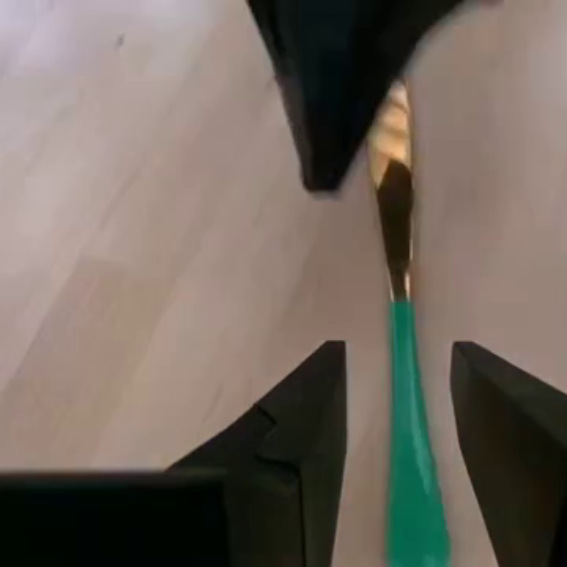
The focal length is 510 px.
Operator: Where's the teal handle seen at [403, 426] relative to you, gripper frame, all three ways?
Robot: Right by 1 centimetre, down by 6 centimetres and forward by 6 centimetres.
